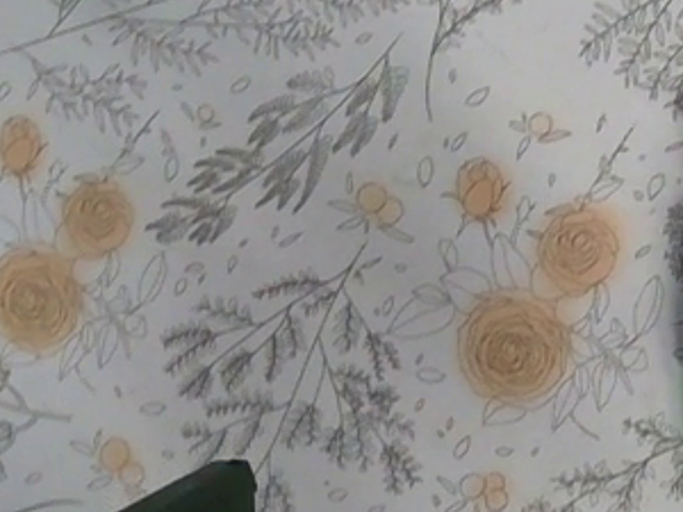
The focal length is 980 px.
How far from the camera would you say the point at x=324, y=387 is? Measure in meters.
0.357 metres
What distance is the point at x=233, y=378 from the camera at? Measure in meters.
0.369 metres
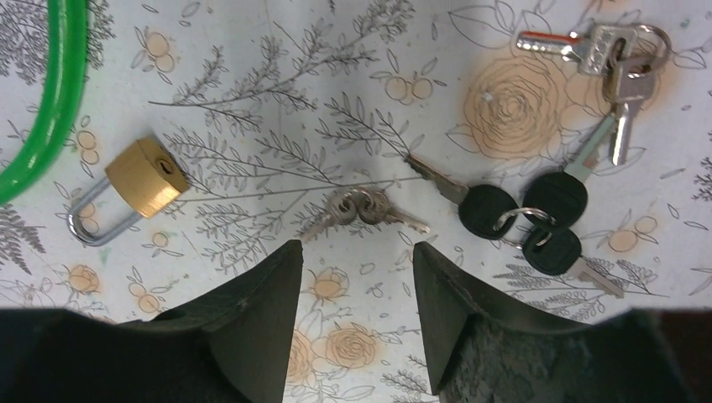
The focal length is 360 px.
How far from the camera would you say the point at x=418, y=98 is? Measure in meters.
0.151 metres
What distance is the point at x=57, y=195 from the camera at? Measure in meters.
0.185 metres
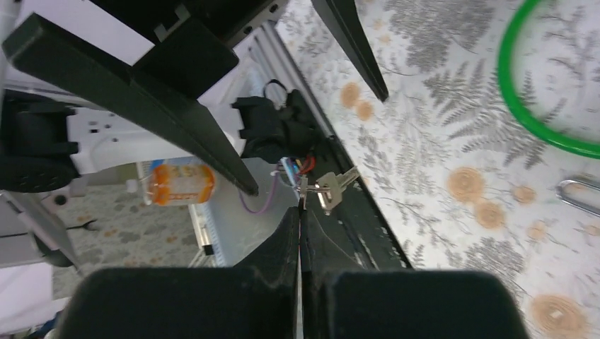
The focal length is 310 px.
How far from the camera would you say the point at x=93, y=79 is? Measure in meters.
0.126 metres
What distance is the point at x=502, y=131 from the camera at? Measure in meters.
0.318 metres
